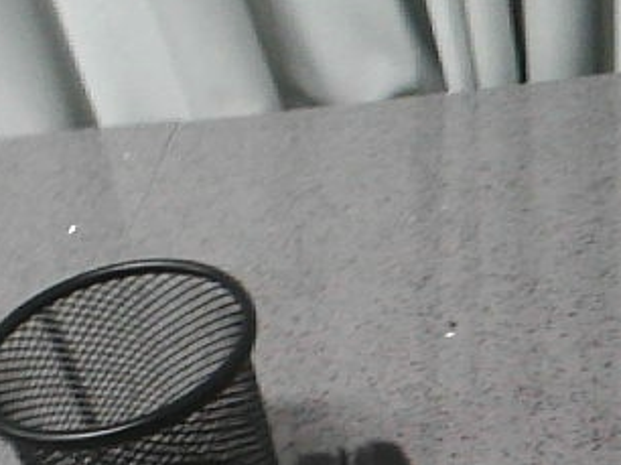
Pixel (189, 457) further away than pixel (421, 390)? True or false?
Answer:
false
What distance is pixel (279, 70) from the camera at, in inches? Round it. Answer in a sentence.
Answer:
From the viewpoint of this photo, pixel (279, 70) is 27 in away.
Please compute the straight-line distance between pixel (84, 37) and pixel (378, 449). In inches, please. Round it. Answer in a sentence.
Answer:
The Euclidean distance from pixel (84, 37) to pixel (378, 449) measures 23 in.
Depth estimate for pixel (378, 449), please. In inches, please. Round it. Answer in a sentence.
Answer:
Relative to the camera, pixel (378, 449) sits at a depth of 4 in.
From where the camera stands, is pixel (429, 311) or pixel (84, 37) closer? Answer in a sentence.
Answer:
In the comparison between pixel (429, 311) and pixel (84, 37), the closer to the camera is pixel (429, 311).
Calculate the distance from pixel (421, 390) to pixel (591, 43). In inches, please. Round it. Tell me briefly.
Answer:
Straight-line distance, pixel (421, 390) to pixel (591, 43): 14 in.
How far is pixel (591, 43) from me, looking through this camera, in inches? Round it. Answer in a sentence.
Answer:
The picture puts pixel (591, 43) at a depth of 26 in.
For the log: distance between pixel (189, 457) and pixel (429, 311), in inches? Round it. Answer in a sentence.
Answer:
A straight line from pixel (189, 457) to pixel (429, 311) would be 7 in long.
